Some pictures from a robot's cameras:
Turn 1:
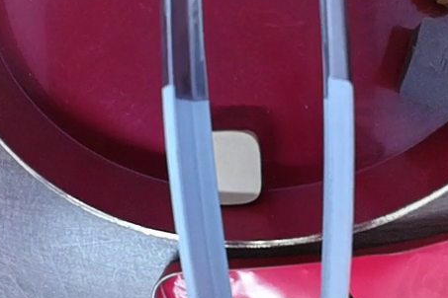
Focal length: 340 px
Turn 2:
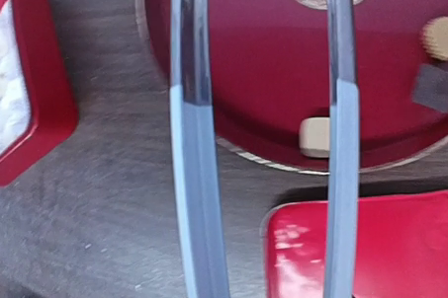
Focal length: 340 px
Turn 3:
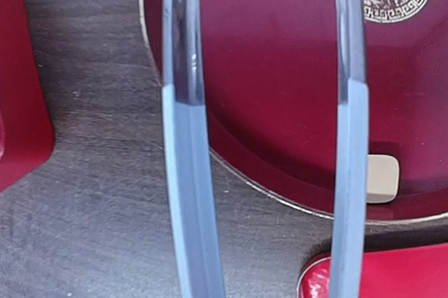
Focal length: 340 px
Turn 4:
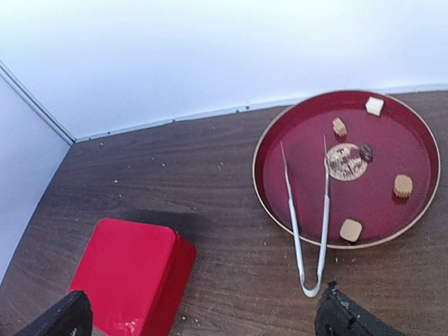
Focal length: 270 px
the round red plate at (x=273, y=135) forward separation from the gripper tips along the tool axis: 38.7 centimeters.
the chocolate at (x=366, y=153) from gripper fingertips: 37.9 centimeters.
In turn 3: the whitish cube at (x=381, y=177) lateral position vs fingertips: 6.2 centimeters to the right.
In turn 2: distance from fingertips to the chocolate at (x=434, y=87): 17.2 centimeters.
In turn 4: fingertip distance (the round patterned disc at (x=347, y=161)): 37.1 centimeters.
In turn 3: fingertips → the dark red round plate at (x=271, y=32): 15.3 centimeters.
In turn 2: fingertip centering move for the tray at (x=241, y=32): 2.1 centimeters to the left, 4.6 centimeters up.
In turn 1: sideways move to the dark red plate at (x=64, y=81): 8.7 centimeters to the left.
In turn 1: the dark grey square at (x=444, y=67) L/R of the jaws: Right.
